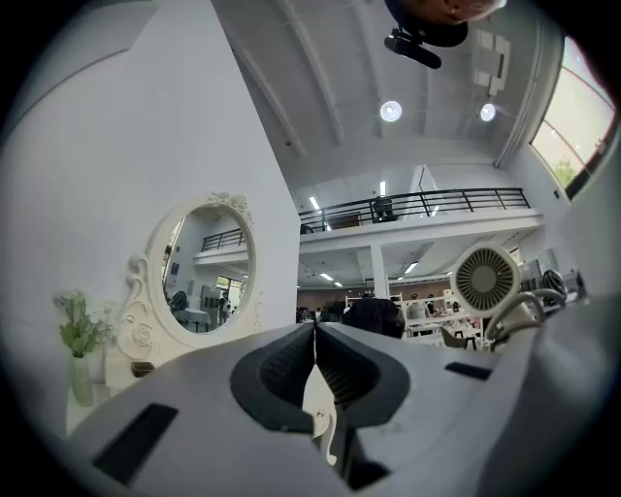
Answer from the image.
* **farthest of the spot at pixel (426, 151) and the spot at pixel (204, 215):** The spot at pixel (426, 151)
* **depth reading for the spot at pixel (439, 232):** 2.62 meters
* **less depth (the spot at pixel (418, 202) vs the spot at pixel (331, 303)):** The spot at pixel (418, 202)
